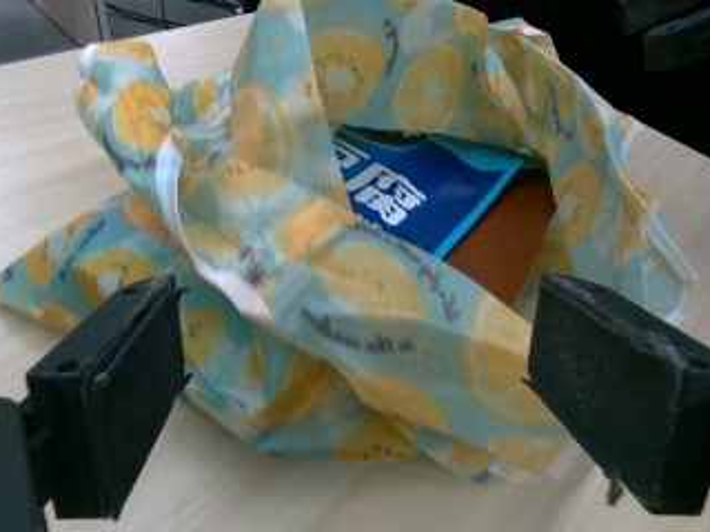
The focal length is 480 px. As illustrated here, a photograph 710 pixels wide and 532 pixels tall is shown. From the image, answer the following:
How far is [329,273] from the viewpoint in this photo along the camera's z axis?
15.8 cm

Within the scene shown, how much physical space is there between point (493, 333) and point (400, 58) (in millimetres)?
175

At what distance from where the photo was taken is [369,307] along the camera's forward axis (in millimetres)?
156

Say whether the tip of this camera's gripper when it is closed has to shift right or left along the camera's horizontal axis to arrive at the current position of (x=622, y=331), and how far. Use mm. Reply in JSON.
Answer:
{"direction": "right", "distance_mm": 40}

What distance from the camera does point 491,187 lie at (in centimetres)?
27.5

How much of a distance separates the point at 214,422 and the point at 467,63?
0.233 meters

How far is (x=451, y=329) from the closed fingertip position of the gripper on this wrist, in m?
0.056

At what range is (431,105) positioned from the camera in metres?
0.287

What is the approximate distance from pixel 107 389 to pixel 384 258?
11.1cm

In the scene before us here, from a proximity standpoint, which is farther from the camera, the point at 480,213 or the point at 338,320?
the point at 480,213

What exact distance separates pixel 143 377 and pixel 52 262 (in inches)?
6.79

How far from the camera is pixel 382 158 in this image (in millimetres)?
279

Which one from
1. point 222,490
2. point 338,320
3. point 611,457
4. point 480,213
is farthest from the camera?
point 480,213

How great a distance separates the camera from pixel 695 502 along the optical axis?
0.235ft

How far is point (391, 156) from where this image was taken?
282 millimetres

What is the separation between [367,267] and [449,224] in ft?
0.343

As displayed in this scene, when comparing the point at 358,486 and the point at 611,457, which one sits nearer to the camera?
the point at 611,457

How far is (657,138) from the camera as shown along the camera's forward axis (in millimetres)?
513

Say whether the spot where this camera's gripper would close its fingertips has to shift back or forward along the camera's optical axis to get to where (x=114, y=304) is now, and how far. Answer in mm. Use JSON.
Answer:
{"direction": "back", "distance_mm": 32}

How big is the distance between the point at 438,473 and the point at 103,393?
19.5 centimetres

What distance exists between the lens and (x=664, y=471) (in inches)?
2.77

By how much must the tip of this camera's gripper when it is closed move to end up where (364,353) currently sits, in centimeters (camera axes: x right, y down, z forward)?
(0.2, 2.1, 4.5)

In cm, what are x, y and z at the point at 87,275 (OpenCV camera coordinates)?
(-11.6, 0.4, 20.0)

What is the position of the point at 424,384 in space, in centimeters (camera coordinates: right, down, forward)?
(2.3, 4.0, 16.5)

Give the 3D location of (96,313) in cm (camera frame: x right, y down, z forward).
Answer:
(-4.4, 0.8, 7.8)

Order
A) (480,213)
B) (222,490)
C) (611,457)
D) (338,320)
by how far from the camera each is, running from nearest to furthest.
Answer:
(611,457) → (338,320) → (222,490) → (480,213)

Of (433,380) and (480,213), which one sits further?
(480,213)
